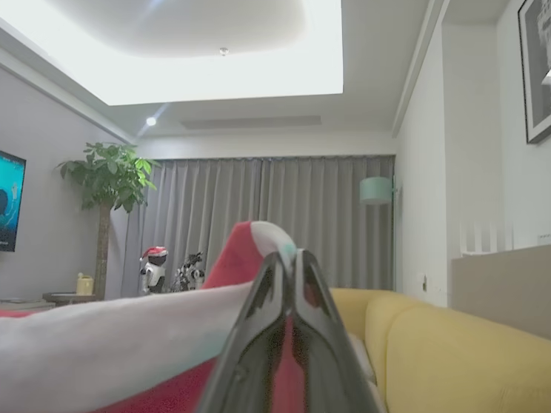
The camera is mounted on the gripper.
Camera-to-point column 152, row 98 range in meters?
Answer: It's roughly 3.49 m from the lens.
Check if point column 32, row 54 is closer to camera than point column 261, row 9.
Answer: no
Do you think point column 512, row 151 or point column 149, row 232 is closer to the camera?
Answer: Going with point column 512, row 151.
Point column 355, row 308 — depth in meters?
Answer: The camera is 2.77 m from point column 355, row 308.
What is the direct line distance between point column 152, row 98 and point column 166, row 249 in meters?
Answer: Estimated: 1.63 m.
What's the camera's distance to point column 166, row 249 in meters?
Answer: It's 4.14 m away.
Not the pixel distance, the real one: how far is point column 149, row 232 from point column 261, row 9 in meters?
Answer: 2.75 m or so.
